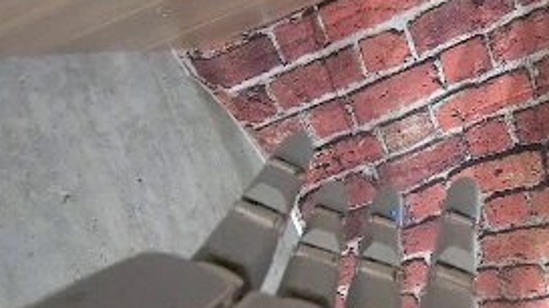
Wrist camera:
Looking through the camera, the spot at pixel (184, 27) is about 67 cm away.
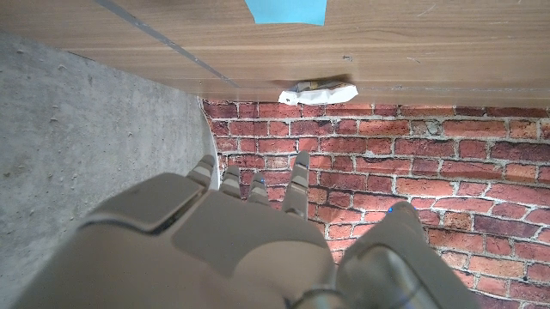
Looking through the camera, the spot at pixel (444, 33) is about 22 cm away.
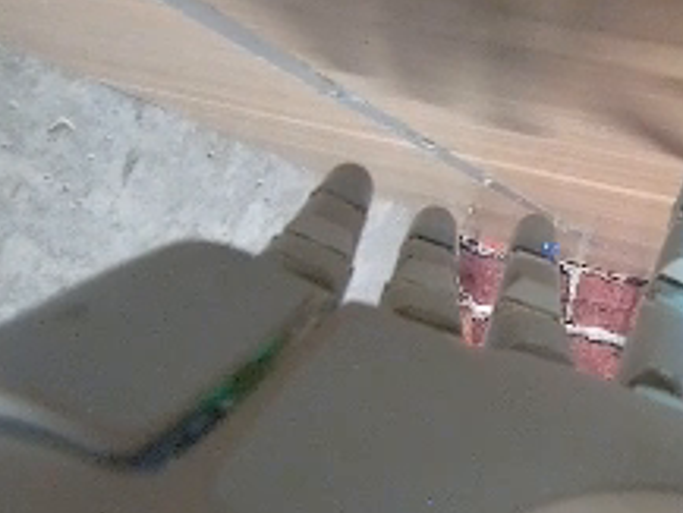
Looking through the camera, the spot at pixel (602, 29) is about 12 cm away.
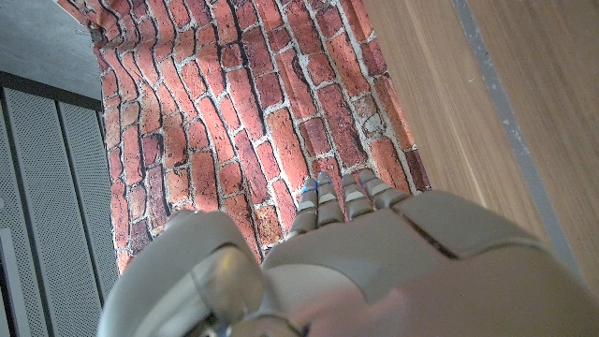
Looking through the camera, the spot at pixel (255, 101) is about 52 cm away.
